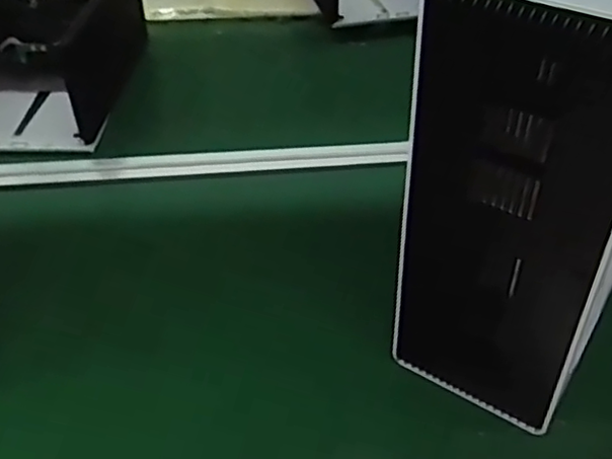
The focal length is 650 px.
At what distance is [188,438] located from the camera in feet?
2.06

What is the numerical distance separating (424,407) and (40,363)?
0.36 metres

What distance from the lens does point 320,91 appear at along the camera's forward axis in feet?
3.53

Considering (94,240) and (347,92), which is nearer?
(94,240)

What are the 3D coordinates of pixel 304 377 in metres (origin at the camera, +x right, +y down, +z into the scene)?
(-0.001, 0.138, 0.613)

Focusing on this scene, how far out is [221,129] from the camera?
3.775 feet

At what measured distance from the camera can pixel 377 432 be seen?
0.56 meters

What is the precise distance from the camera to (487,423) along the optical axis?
522 mm

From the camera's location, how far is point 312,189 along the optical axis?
720 mm

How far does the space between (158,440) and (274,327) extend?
14.7 centimetres

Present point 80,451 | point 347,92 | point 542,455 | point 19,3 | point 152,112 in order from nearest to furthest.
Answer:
point 542,455, point 80,451, point 19,3, point 347,92, point 152,112

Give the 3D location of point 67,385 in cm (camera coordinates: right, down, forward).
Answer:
(-22.2, 14.6, 63.7)

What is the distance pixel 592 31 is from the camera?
0.31m

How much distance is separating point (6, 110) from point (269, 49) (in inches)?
16.81

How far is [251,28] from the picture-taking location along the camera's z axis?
3.629 ft

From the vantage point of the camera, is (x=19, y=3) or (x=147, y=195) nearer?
(x=147, y=195)

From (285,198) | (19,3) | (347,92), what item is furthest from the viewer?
(347,92)

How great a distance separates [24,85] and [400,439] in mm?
725

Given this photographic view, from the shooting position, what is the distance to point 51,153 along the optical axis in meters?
0.81

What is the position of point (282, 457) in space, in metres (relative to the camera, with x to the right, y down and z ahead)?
(-0.020, 0.206, 0.598)

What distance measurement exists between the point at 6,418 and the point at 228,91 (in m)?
0.68

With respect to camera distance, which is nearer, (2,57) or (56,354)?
(56,354)

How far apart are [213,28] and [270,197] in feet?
1.69
